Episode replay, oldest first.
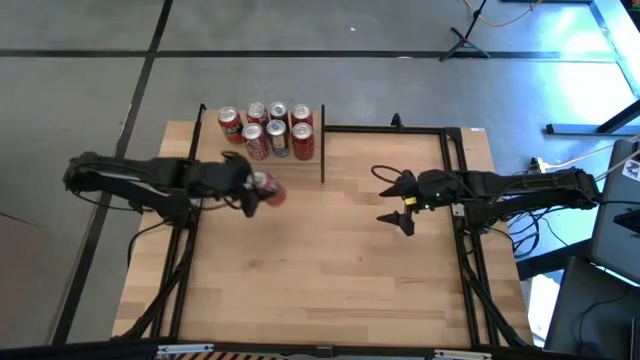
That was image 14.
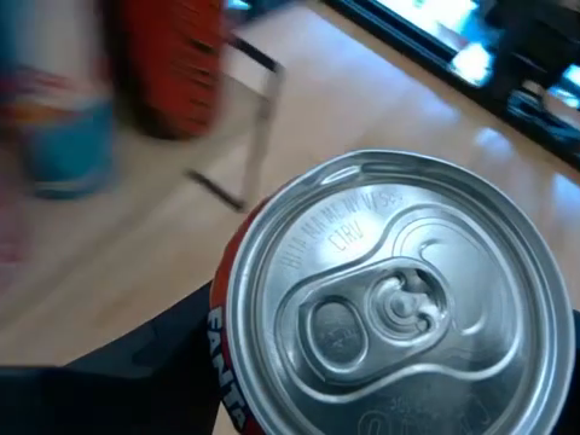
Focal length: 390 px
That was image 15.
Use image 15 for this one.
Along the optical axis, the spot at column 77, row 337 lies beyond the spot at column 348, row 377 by 24.5 centimetres.
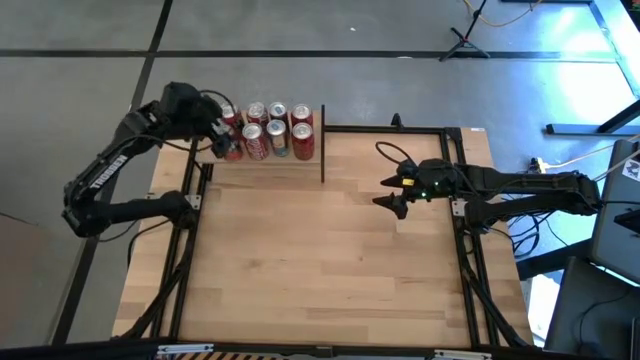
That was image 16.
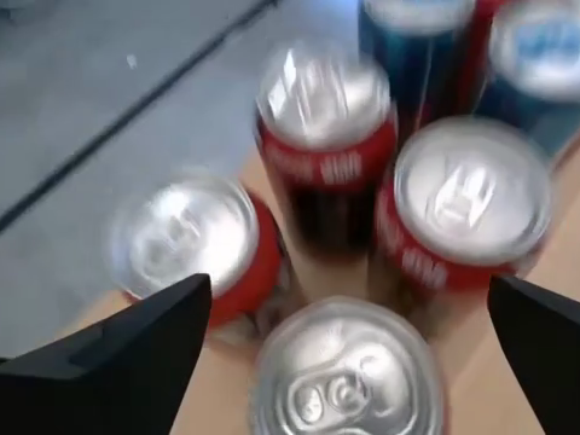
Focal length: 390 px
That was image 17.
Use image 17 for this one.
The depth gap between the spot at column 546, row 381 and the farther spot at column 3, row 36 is 203.2 centimetres.
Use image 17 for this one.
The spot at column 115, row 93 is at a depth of 178.9 centimetres.
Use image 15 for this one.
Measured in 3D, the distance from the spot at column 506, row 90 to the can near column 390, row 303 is 65.6 centimetres.
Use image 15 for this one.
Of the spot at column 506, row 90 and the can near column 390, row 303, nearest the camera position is the can near column 390, row 303.
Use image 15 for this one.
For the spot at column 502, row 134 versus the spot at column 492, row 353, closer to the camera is the spot at column 492, row 353.
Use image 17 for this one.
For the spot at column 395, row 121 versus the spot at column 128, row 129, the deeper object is the spot at column 128, row 129.
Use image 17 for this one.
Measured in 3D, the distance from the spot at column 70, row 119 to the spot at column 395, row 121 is 192.8 centimetres.
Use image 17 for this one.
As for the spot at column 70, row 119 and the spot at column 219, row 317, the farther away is the spot at column 70, row 119.
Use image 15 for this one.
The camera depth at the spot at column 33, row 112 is 15.7 centimetres.
